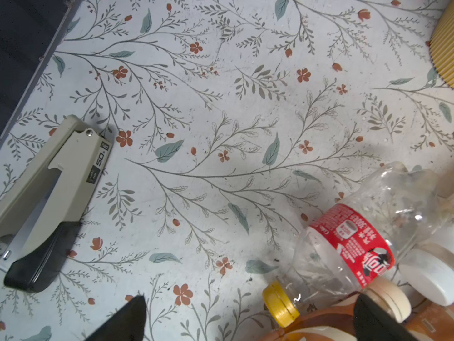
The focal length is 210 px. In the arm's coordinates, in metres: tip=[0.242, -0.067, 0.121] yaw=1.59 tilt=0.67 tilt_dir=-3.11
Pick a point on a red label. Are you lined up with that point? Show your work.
Red label: pixel (359, 244)
Where the gripper would land, going straight down: (247, 269)
Offset right in the picture ≈ 0.078 m
Offset up in the picture ≈ 0.023 m
Picture right, in the arm's axes = (cos(yaw), sin(yaw)) = (cos(1.59), sin(1.59)) = (-0.019, 1.000)
Picture up, in the arm's axes = (-sin(yaw), cos(yaw)) = (-1.000, -0.019)
Move = offset right × picture right + offset up × picture up = 0.078 × (-0.019, 1.000) + 0.023 × (-1.000, -0.019) = (-0.024, 0.078) m
New position = tip + move = (0.242, -0.067) + (-0.024, 0.078) = (0.218, 0.011) m
Length of the move = √((-0.024)² + 0.078²) = 0.082 m
Lined up (within 0.02 m)? 0.082 ≥ 0.02, so no
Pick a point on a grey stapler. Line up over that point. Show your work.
Grey stapler: pixel (22, 241)
Where the gripper would land, going straight down: (247, 269)
Offset right in the picture ≈ -0.203 m
Offset up in the picture ≈ 0.027 m
Picture right, in the arm's axes = (cos(yaw), sin(yaw)) = (cos(1.59), sin(1.59)) = (-0.019, 1.000)
Picture up, in the arm's axes = (-sin(yaw), cos(yaw)) = (-1.000, -0.019)
Move = offset right × picture right + offset up × picture up = -0.203 × (-0.019, 1.000) + 0.027 × (-1.000, -0.019) = (-0.023, -0.204) m
New position = tip + move = (0.242, -0.067) + (-0.023, -0.204) = (0.219, -0.271) m
Length of the move = √((-0.023)² + (-0.204)²) = 0.205 m
Lined up to begin with (within 0.02 m)? 0.205 ≥ 0.02, so no
